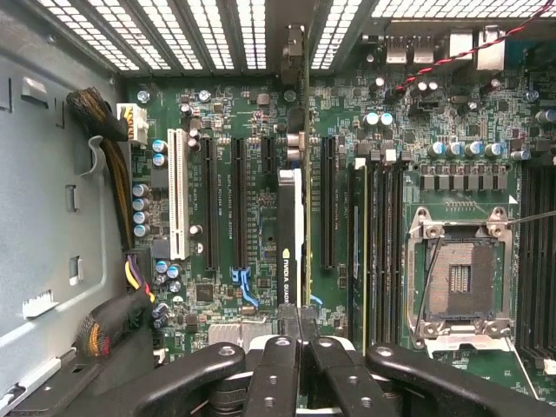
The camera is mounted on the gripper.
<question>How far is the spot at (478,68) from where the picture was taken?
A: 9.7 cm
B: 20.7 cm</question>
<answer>B</answer>
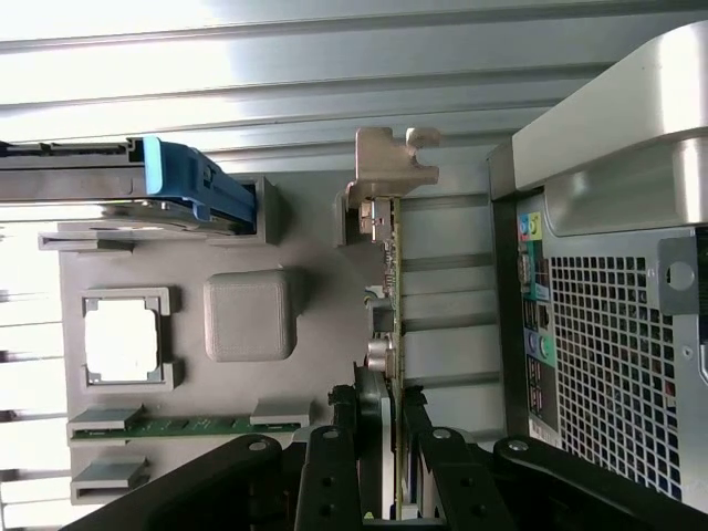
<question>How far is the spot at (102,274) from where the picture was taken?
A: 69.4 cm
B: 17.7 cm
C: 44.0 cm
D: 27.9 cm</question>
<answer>D</answer>
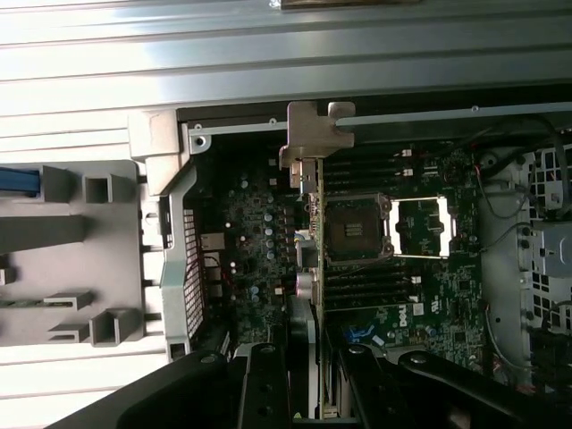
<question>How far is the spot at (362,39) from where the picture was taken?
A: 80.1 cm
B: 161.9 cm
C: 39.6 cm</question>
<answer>C</answer>
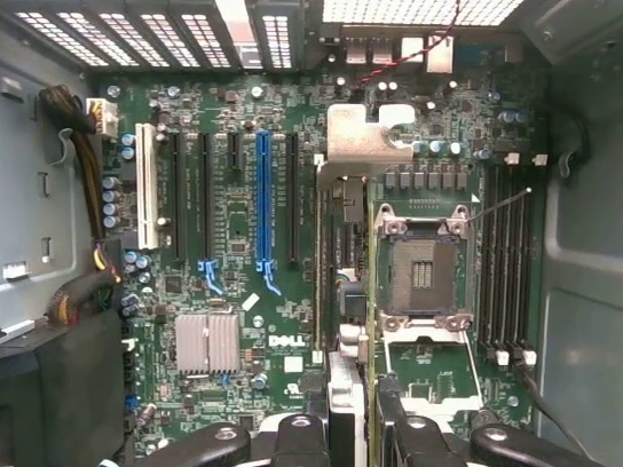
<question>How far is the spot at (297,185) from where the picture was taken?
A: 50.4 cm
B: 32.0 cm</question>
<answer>B</answer>
